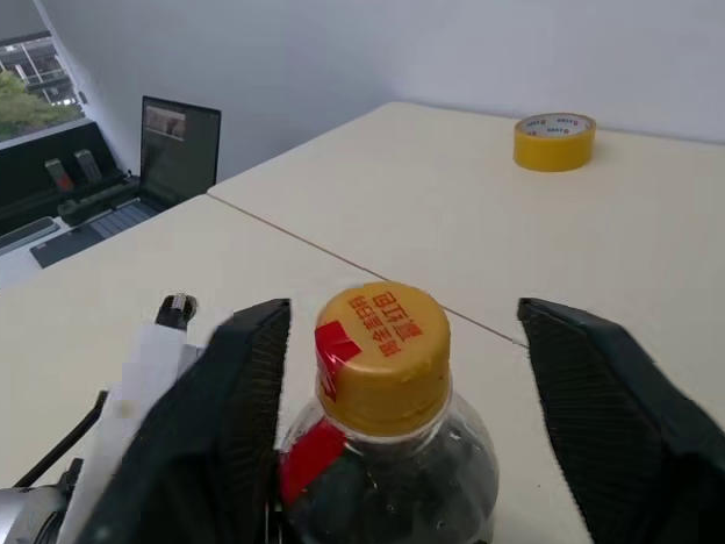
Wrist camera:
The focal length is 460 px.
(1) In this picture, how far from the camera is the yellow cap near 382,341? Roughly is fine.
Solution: About 9 cm from the camera.
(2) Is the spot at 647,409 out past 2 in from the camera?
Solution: Yes
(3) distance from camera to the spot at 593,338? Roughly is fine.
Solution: 7 cm.
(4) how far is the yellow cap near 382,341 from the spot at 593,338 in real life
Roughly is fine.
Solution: Estimated: 4 cm.
